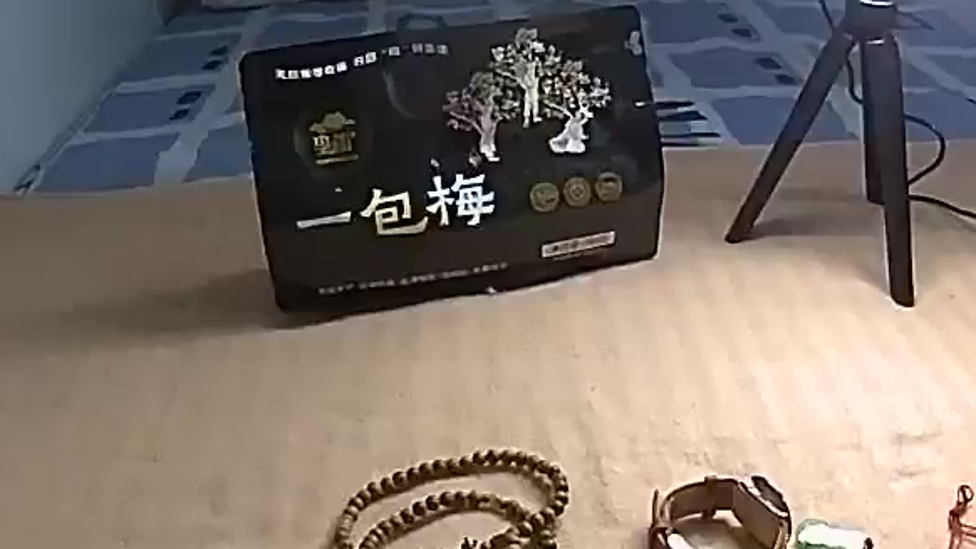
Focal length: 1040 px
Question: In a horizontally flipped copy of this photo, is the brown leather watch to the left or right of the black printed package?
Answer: Left

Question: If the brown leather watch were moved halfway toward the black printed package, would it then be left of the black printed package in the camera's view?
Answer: No

